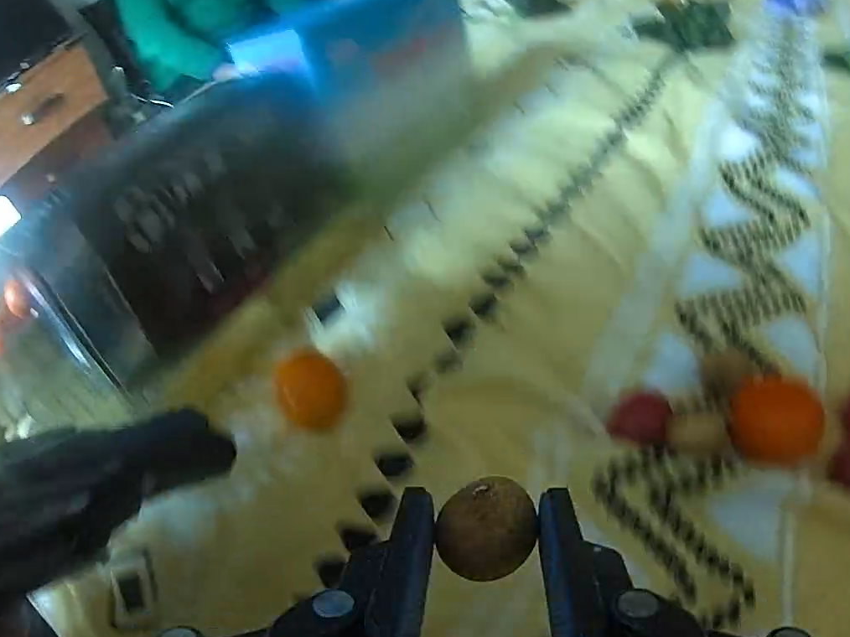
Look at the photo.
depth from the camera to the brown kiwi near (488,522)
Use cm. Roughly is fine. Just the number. 11
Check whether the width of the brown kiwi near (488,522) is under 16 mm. no
